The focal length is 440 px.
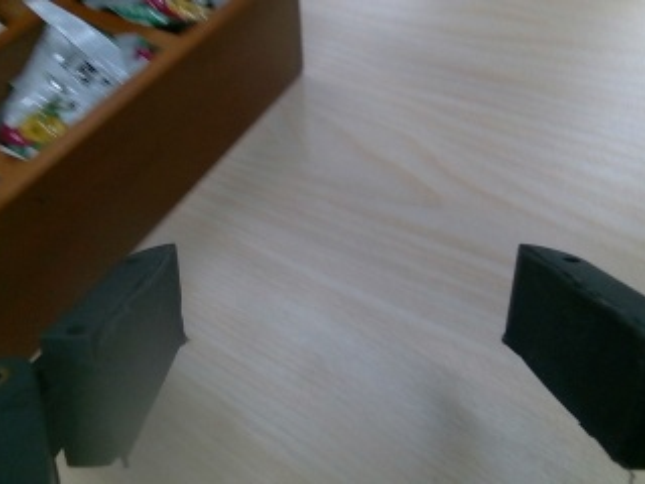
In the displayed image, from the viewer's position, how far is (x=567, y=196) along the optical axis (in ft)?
0.55

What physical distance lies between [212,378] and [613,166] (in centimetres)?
16.9

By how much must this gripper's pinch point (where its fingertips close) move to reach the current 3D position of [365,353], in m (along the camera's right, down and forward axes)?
(0.009, 0.028, 0.024)

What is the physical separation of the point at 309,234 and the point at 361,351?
47mm

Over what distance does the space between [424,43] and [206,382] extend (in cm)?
18.9

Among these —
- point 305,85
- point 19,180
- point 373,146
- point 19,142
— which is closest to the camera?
point 19,180

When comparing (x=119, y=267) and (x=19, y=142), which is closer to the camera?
(x=119, y=267)

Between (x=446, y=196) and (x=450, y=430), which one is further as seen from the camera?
(x=446, y=196)

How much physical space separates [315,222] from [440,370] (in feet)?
0.22

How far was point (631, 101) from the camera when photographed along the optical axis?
0.19m

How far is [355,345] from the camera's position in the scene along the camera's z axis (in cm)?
13.8

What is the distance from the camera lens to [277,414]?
0.419 feet

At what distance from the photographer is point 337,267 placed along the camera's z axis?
15.4 cm

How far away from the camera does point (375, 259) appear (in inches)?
6.10

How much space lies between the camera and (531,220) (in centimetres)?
16.2

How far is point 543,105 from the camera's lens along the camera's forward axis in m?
0.19

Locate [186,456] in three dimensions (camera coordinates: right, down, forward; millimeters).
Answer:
(-38, 61, 122)

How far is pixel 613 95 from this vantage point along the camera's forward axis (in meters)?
0.20

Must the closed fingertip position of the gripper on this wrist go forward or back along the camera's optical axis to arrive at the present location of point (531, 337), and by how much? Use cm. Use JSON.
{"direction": "back", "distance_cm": 2.5}

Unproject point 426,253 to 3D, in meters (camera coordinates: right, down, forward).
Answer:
(0.036, 0.004, 0.156)

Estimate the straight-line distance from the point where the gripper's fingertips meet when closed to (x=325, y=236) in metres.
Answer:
0.05

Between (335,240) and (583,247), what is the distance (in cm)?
8.6

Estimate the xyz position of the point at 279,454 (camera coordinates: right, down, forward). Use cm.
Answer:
(-1.2, 5.9, 12.2)

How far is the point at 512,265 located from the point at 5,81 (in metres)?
0.19

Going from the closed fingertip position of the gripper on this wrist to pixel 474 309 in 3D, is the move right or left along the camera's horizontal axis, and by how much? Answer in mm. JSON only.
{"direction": "right", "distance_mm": 45}

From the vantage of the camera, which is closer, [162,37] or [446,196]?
[162,37]

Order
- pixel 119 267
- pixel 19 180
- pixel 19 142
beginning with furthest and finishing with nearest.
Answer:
pixel 19 142 → pixel 19 180 → pixel 119 267
